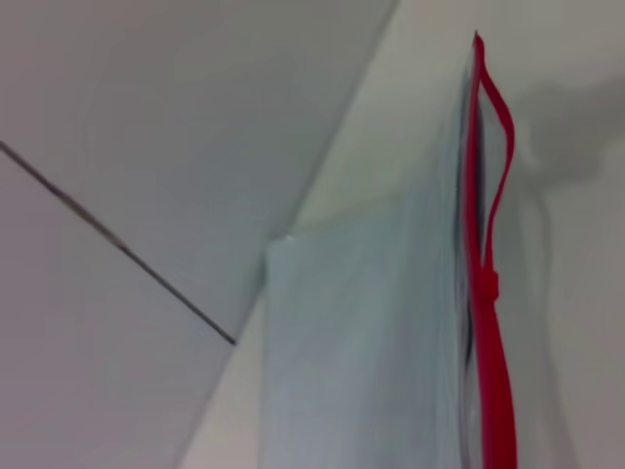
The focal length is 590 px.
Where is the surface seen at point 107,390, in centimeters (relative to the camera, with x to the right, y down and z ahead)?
(-11.8, 9.1, 35.6)

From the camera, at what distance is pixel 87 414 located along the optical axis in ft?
1.136

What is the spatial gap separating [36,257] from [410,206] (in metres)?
0.245

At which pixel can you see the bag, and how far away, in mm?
(371, 342), 372 mm

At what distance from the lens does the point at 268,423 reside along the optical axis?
379mm

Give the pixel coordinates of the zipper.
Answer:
(496, 390)

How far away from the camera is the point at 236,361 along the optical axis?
0.428 m

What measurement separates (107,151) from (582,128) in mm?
296

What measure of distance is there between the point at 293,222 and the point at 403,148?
0.107m

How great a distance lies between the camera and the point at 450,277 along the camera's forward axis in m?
0.367

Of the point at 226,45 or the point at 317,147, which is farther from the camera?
the point at 317,147

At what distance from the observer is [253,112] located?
0.443 meters

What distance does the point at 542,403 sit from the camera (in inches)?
11.62

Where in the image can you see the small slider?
(486, 286)

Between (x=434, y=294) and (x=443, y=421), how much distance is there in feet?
0.264

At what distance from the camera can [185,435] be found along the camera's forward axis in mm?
405

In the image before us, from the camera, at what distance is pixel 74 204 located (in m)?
0.334

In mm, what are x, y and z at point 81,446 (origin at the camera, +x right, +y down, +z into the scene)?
(-128, 120, 344)

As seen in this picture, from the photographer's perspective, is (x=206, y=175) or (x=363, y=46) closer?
(x=206, y=175)

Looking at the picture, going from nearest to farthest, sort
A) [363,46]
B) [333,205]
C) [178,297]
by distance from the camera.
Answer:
1. [178,297]
2. [333,205]
3. [363,46]
